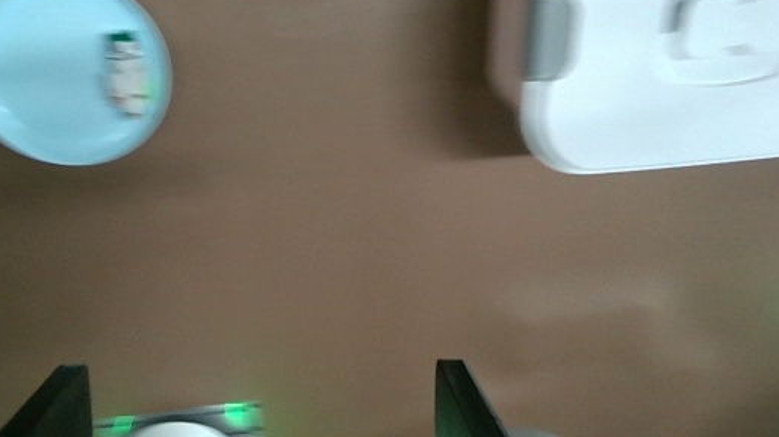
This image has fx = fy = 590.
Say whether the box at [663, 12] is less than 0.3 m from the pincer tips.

No.

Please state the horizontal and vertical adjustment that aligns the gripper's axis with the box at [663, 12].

Right: 0.284 m, then up: 0.145 m.

